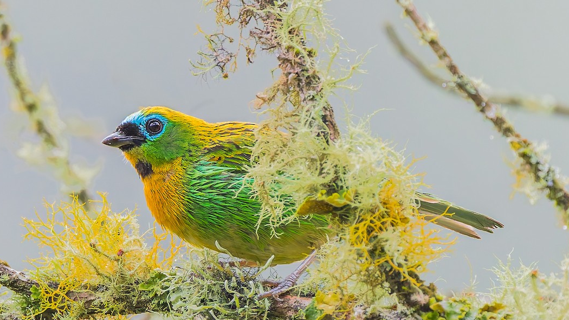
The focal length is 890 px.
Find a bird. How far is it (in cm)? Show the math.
Pixel: (226, 194)
Endpoints: (102, 142), (499, 226)
Size in the image = √((499 - 102)² + (226 - 142)²) = 406 px
Real size ≈ 13.2 cm
Distance from the camera = focal length × real size / size in the image = 890 × 13.2 / 406 = 28.9 cm
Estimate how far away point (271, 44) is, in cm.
21.9
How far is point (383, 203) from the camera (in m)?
0.21
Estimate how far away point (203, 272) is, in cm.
25.5
